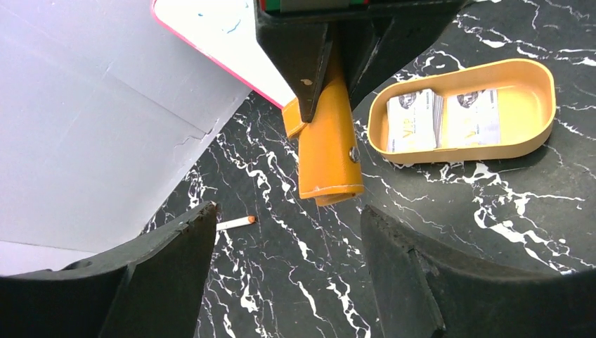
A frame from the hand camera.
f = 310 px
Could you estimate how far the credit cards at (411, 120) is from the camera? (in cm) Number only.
38.3
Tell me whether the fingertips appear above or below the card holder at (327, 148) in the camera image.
below
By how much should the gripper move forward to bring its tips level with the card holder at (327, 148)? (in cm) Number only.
0.7
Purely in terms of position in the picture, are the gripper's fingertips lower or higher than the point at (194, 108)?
lower
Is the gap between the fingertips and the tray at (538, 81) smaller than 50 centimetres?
yes
